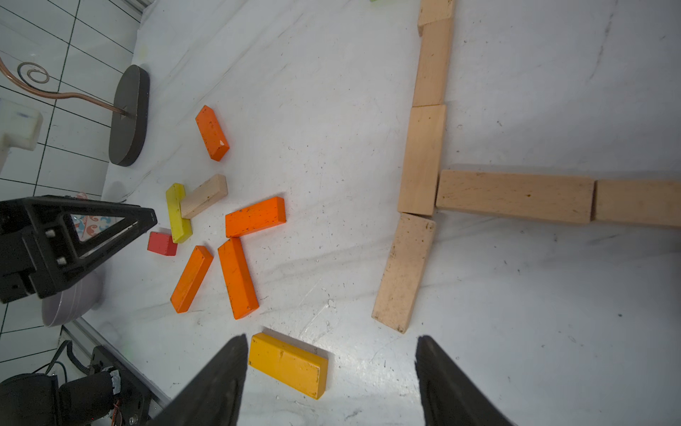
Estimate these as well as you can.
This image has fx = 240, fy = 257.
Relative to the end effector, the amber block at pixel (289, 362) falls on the left.
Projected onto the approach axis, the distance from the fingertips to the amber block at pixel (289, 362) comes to 9cm.
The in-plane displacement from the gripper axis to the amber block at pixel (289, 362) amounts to 4cm to the left and 14cm down.
